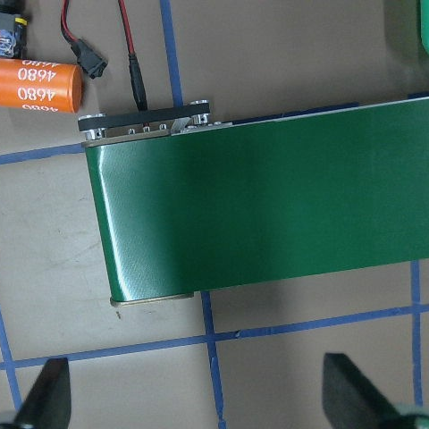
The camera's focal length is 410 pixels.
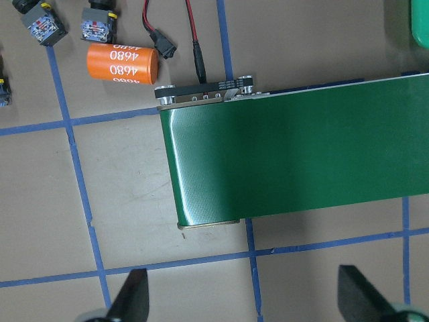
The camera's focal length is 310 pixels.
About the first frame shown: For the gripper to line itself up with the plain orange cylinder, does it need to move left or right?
Left.
